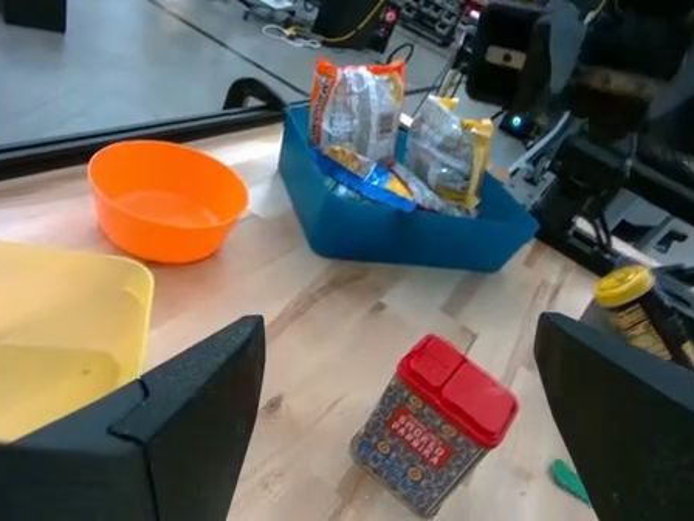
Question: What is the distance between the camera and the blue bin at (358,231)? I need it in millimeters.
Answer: Approx. 452 mm

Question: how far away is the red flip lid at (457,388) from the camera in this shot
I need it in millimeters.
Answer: Approx. 269 mm

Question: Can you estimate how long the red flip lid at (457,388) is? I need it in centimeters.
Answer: Approx. 6 cm

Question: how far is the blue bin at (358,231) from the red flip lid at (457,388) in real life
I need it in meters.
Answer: Approx. 0.21 m

